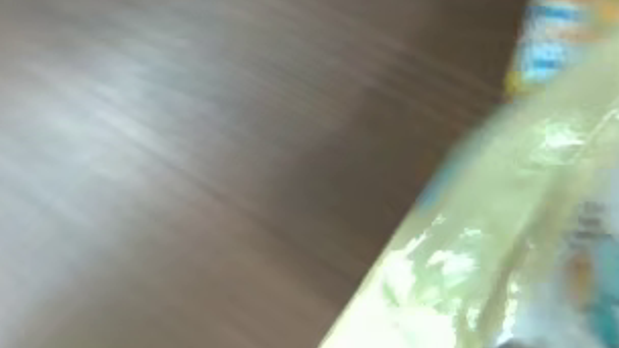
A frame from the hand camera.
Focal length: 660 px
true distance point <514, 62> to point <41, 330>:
7.2 inches
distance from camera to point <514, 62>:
4.4 inches
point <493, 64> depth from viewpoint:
4.5 inches
